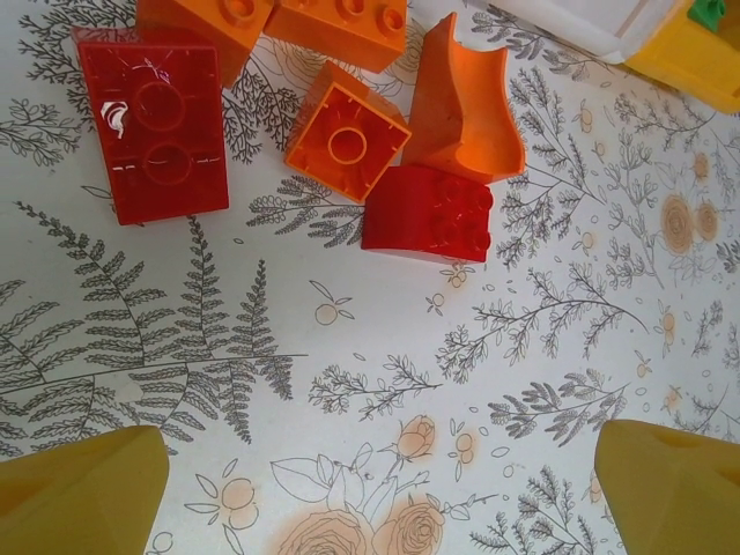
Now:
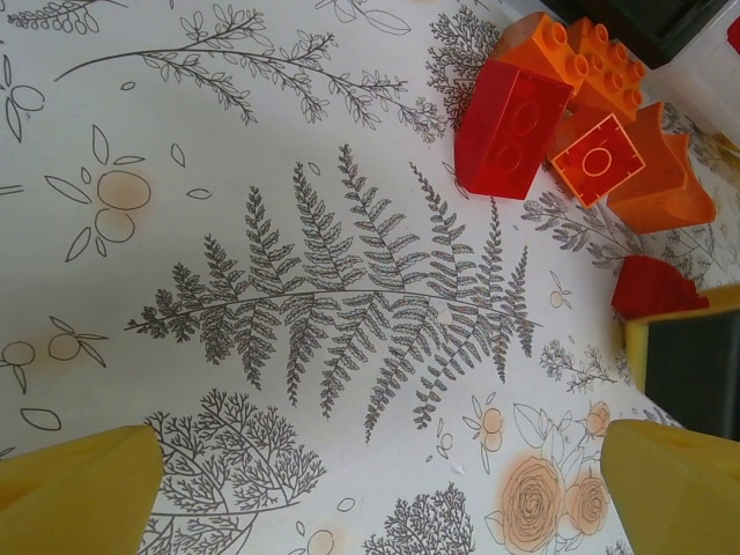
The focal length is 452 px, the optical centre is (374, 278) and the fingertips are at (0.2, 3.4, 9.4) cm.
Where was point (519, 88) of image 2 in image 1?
[112, 72]
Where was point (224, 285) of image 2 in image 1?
out of view
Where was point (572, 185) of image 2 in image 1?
[321, 178]
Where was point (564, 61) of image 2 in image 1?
[218, 5]
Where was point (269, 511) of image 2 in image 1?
out of view
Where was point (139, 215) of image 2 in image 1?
out of view
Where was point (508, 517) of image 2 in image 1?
out of view
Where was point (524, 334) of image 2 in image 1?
[275, 374]
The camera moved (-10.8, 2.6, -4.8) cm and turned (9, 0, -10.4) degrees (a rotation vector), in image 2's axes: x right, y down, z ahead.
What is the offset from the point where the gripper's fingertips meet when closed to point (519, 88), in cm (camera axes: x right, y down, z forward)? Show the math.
Match in image 1: (112, 72)
Lens distortion: small
Without the rotation = (112, 72) rotated by (-9, 0, 10.4) degrees = (161, 112)
Disparity in x = 161 − 519 = -358 px
Pixels from centre = 161 − 374 = -213 px
Depth = (focal length × move right − pixels from centre × move ahead) ÷ disparity = (452 × (-10.8) − (-213) × (-4.8)) ÷ (-358) = (-4881.6 − 1022.4) ÷ (-358) = -5904 ÷ (-358) = 16.5 cm
Right of the camera = (x − centre x) × depth ÷ focal length = (519 − 374) × 16.5 ÷ 452 = 5.3 cm
Down from the camera = (y − centre y) × depth ÷ focal length = (88 − 278) × 16.5 ÷ 452 = -6.9 cm
Offset = (right, down, depth) − fingertips = (5.3, -6.9, 16.5) − (0.2, 3.4, 9.4) = (5.1, -10.3, 7.1) cm
Between the fingers? no
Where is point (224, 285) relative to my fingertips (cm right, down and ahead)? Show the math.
Match in image 1: out of view, so can't triangulate
Estimated depth ≈ 13.4 cm
Right of the camera = (x − centre x) × depth ÷ focal length = (224 − 374) × 13.4 ÷ 452 = -4.4 cm
Down from the camera = (y − centre y) × depth ÷ focal length = (285 − 278) × 13.4 ÷ 452 = 0.2 cm
Offset = (right, down, depth) − fingertips = (-4.4, 0.2, 13.4) − (0.2, 3.4, 9.4) = (-4.6, -3.2, 4.0) cm
Between the fingers? no
